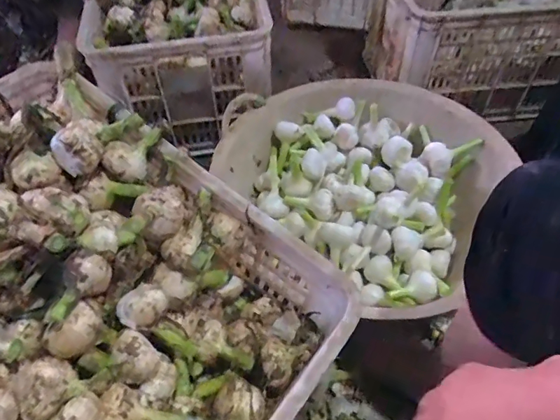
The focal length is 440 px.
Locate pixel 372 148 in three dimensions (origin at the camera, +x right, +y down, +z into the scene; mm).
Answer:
(173, -114, 827)

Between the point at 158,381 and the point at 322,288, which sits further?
the point at 322,288

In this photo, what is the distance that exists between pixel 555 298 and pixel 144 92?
2.984 ft

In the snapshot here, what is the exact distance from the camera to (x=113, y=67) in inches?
31.19

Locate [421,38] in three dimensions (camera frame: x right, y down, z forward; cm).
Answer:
(27.6, -33.7, 86.9)

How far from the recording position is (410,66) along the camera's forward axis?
37.81 inches

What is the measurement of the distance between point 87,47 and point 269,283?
54.0 centimetres

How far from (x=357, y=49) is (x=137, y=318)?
1.05m

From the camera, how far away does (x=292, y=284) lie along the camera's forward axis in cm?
55.1

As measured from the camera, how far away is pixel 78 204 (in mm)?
452

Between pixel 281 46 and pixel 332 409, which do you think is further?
pixel 281 46

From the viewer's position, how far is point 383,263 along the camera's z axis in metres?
0.73

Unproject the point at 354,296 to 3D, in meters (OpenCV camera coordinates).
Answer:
(0.080, 0.093, 0.476)

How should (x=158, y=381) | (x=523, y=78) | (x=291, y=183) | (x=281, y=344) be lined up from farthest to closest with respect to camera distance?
(x=523, y=78) > (x=291, y=183) > (x=281, y=344) > (x=158, y=381)

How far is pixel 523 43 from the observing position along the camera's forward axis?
854 millimetres

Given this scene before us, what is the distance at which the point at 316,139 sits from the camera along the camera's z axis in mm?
816

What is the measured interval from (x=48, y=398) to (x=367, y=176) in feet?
2.00

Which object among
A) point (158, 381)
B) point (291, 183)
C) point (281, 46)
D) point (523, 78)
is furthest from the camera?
point (281, 46)

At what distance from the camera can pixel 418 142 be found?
857 mm

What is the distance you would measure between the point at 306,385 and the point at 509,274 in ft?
2.15

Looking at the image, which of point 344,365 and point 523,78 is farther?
point 523,78

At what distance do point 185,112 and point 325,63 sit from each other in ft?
1.89

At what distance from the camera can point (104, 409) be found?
1.334ft
